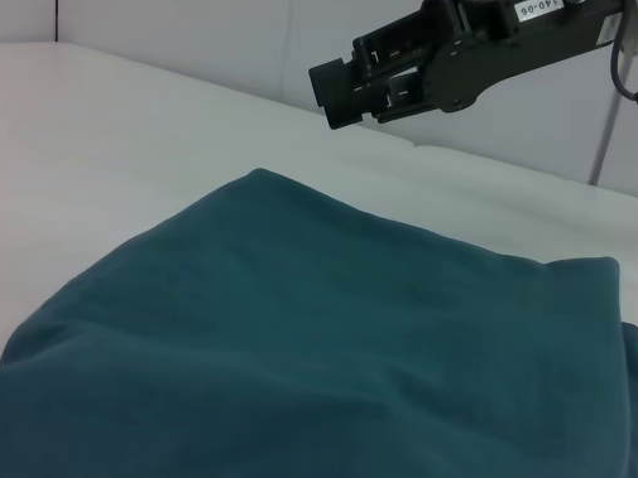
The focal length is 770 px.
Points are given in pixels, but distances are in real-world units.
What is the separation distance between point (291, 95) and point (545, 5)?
610 mm

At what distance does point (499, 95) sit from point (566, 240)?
25.7 cm

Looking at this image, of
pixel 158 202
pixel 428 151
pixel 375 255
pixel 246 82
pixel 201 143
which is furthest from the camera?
pixel 246 82

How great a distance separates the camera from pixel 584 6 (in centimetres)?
34.7

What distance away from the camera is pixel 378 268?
43.7cm

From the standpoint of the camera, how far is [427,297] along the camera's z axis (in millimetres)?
409

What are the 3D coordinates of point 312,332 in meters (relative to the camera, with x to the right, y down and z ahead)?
(-0.003, 0.044, 0.359)

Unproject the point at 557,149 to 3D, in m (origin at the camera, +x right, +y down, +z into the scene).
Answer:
(0.237, -0.089, 0.777)

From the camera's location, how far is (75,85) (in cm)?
85.6

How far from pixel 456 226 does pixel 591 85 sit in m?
0.265

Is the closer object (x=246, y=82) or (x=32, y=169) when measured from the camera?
(x=32, y=169)

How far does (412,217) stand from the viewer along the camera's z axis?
58.6 cm

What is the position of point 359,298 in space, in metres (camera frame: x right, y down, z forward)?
(0.021, 0.031, 0.400)

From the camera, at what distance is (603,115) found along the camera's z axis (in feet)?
2.449

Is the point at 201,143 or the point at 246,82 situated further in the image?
the point at 246,82

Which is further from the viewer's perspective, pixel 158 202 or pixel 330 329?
pixel 158 202

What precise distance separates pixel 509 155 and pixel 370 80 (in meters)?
0.475

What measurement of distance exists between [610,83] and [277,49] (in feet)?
1.276

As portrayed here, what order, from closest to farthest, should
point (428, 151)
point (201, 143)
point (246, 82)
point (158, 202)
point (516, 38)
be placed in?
point (516, 38) → point (158, 202) → point (201, 143) → point (428, 151) → point (246, 82)

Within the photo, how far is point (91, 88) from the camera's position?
848 mm

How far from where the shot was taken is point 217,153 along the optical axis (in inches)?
26.99

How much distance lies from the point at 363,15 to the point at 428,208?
13.18 inches

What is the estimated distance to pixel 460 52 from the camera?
0.349 m
